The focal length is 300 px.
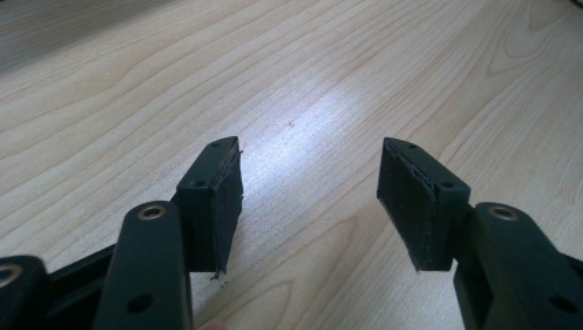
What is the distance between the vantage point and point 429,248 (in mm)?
79

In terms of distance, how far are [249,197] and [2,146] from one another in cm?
10.4

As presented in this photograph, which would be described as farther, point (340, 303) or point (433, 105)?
point (433, 105)

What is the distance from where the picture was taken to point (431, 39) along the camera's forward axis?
0.20m

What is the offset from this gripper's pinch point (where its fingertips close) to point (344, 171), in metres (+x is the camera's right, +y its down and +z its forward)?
(0.021, 0.008, 0.037)

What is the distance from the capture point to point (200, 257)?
0.08 meters

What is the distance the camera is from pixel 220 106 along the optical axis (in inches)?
5.83

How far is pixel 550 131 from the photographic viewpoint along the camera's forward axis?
179 millimetres

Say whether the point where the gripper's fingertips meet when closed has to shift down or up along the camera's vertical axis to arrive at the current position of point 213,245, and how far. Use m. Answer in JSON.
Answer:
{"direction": "down", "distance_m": 0.026}

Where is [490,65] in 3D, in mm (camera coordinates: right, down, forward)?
(131, -66, 196)

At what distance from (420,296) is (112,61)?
0.595 ft

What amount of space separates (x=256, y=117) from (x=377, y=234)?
0.08 metres

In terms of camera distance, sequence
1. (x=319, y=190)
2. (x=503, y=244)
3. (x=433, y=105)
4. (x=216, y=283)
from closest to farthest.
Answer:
(x=503, y=244)
(x=216, y=283)
(x=319, y=190)
(x=433, y=105)

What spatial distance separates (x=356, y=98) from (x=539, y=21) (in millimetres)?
181

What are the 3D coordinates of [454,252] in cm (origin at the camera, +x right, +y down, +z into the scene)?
(4.3, 2.3, 7.8)

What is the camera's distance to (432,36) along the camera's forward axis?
198 millimetres

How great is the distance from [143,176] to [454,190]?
4.59 inches

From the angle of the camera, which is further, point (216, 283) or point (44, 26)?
point (44, 26)

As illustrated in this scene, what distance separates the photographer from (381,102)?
16.7 cm

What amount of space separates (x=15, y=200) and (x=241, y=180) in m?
0.09

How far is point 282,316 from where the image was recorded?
11.4 cm

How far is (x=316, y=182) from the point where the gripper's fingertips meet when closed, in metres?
0.04

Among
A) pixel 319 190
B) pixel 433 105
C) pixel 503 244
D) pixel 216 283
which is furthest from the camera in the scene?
pixel 433 105

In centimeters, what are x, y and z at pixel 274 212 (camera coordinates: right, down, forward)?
(-0.8, 2.1, 13.0)

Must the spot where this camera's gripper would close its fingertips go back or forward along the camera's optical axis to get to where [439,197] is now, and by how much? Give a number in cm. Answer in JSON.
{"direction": "back", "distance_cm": 3.4}

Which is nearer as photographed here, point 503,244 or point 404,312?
point 503,244

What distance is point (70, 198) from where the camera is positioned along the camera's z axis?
11.9 centimetres
